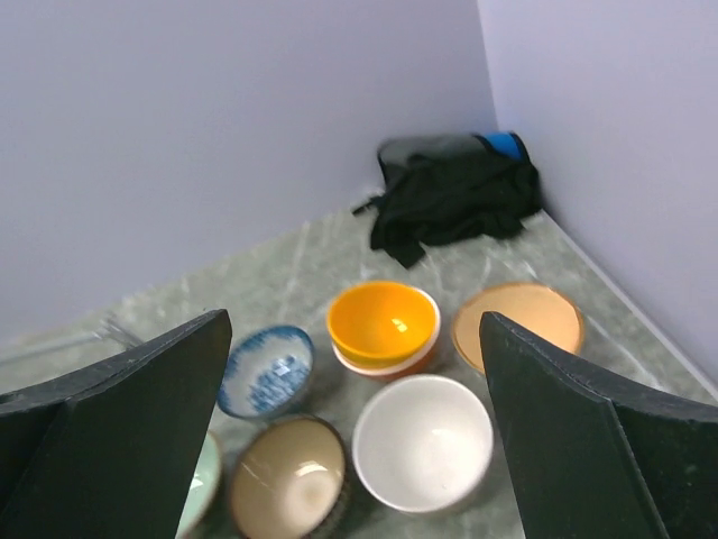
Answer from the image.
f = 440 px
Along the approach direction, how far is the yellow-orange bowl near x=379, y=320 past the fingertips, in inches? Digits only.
7.3
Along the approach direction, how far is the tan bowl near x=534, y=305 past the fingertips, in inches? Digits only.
6.3
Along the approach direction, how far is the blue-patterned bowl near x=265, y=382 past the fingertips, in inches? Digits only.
5.8
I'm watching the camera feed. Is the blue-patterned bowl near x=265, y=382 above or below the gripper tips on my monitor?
Below
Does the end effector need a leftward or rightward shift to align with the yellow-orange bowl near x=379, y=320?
right
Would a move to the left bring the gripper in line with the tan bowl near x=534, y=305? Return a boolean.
False
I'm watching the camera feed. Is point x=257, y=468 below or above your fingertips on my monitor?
Below
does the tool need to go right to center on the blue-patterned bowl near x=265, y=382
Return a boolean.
False
